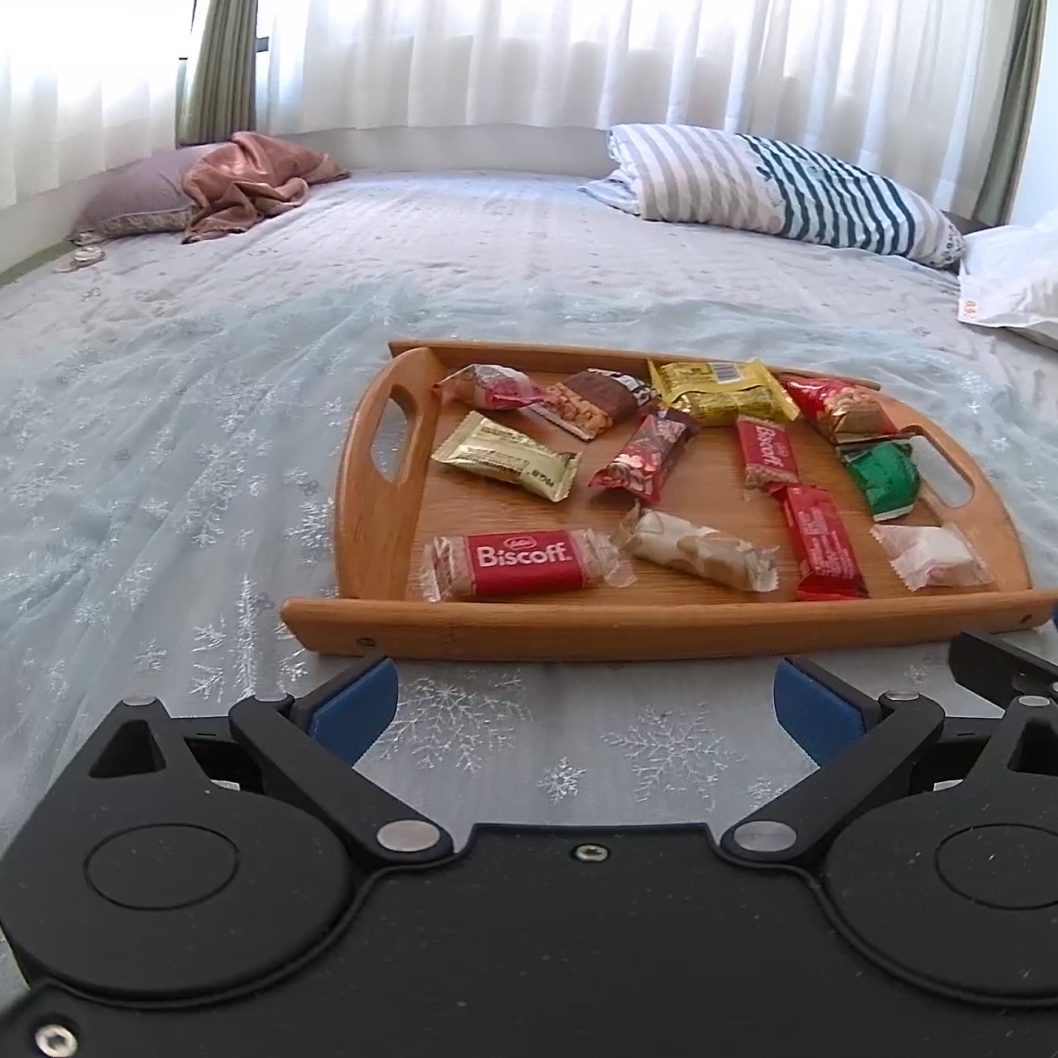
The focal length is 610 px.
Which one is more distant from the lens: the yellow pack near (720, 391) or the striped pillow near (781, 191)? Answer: the striped pillow
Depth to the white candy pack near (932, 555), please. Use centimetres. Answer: 27.0 centimetres
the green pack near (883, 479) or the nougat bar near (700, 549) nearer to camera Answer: the nougat bar
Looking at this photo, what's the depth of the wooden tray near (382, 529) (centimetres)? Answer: 24.7 centimetres
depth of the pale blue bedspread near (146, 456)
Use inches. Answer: 11.2 inches
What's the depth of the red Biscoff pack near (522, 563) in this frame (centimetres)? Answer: 24.8 centimetres
